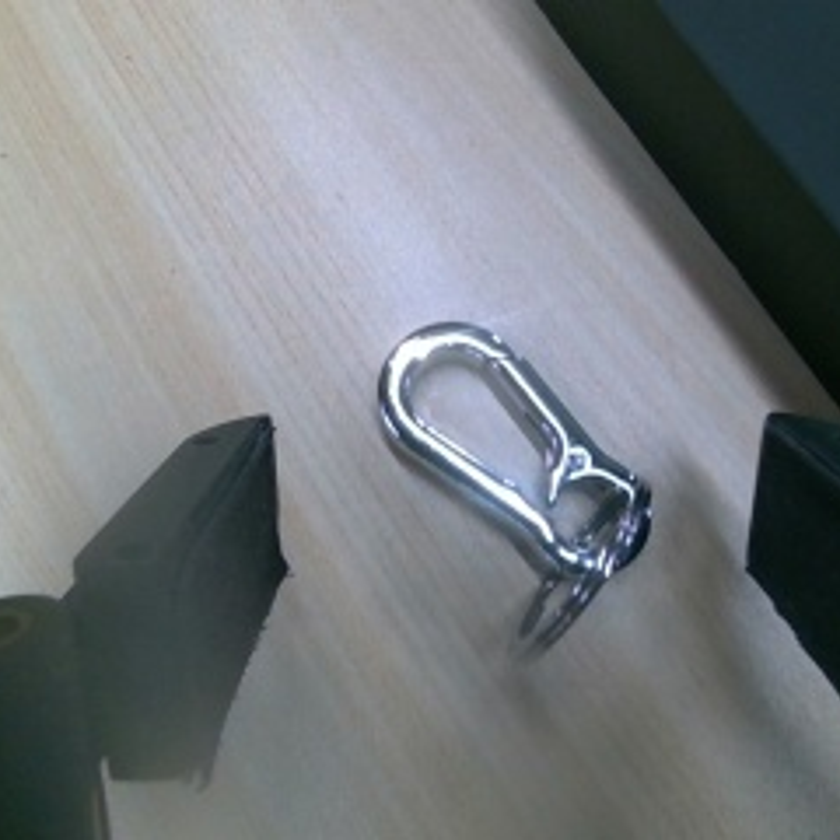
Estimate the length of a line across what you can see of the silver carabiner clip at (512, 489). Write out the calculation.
Physical size ≈ 4.9 cm
Opposite edges: (388, 361), (602, 582)
Apparent size = √((602 - 388)² + (582 - 361)²) = 308 px
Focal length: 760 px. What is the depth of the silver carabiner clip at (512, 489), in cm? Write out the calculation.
Distance from the camera = focal length × physical size / apparent size = 760 × 4.9 / 308 = 12.1 cm
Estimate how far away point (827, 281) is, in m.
0.107
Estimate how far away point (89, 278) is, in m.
0.131
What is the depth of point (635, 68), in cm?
12.3
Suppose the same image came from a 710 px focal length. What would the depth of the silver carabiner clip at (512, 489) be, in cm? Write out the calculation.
Distance from the camera = focal length × physical size / apparent size = 710 × 4.9 / 308 = 11.3 cm
